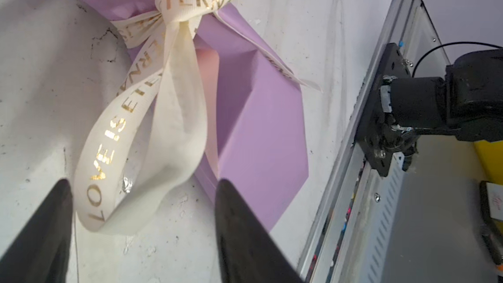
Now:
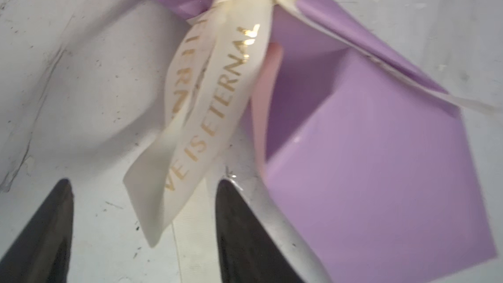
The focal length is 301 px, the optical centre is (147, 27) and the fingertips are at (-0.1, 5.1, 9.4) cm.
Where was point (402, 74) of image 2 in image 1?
[280, 66]
